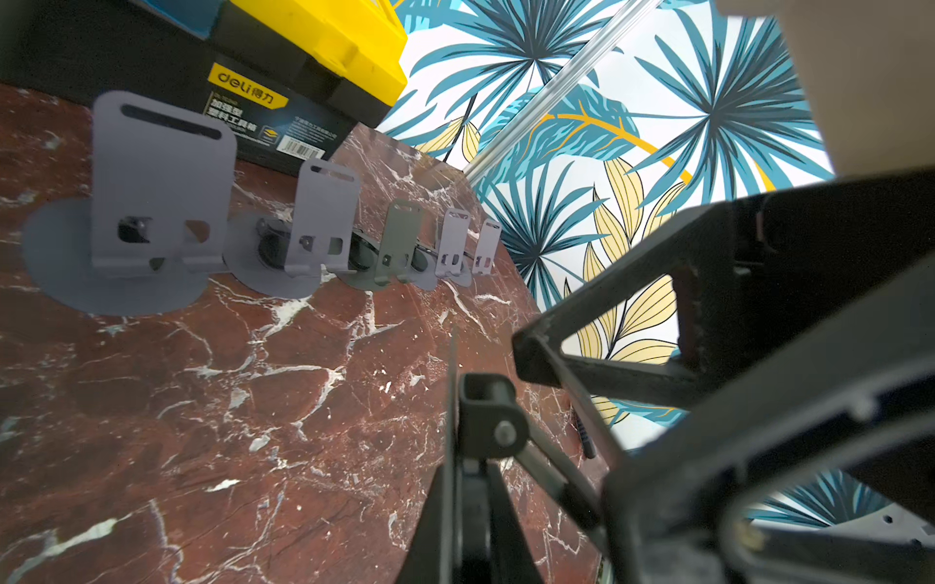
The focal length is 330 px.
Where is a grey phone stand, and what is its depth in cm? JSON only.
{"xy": [121, 252], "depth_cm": 17.1}
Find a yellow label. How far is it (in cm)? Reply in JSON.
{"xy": [229, 80], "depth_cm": 25.3}
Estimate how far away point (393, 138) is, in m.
0.608
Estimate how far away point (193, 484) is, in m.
0.183
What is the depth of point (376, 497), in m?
0.257
